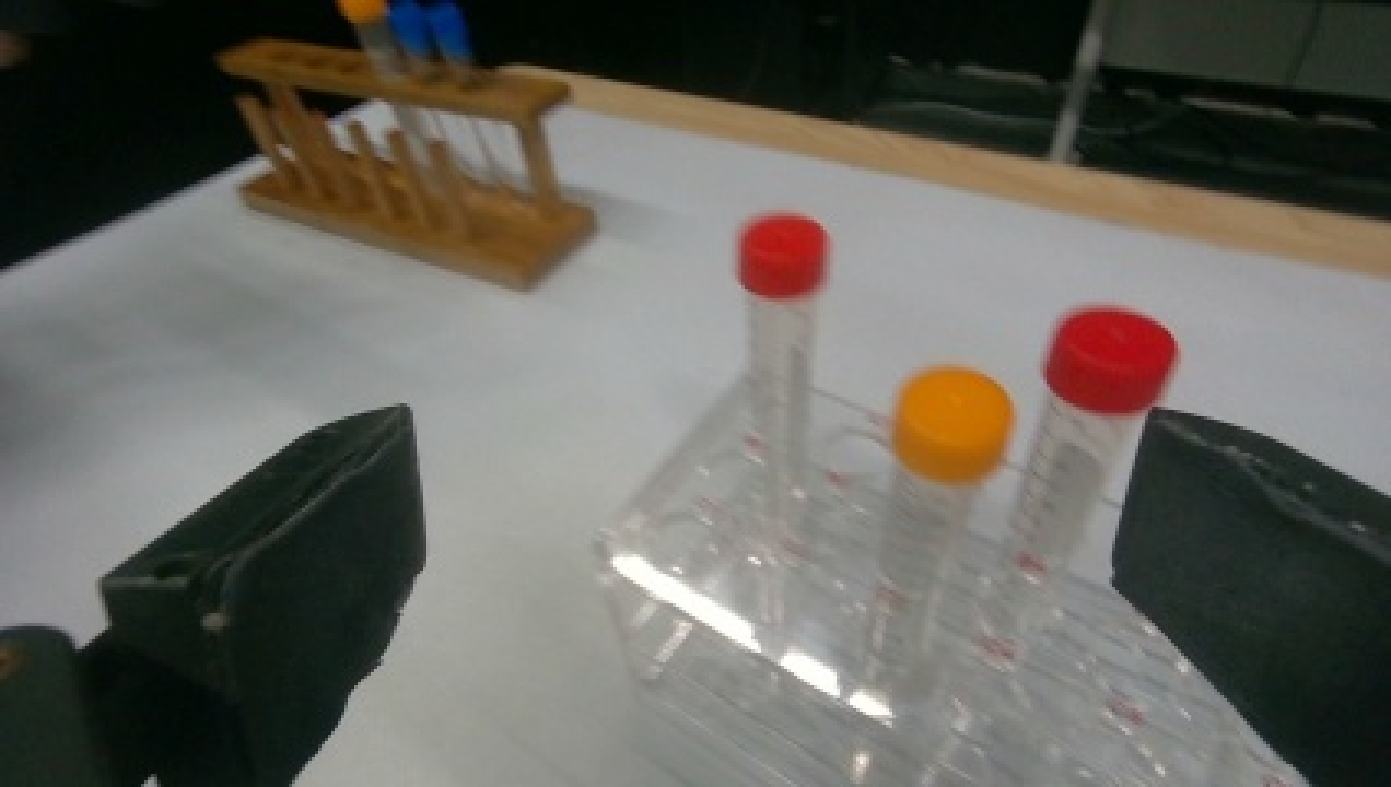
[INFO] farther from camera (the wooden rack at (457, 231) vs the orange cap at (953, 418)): The wooden rack
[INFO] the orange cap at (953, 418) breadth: 1.9 centimetres
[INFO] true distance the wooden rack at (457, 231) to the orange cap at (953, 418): 31.8 centimetres
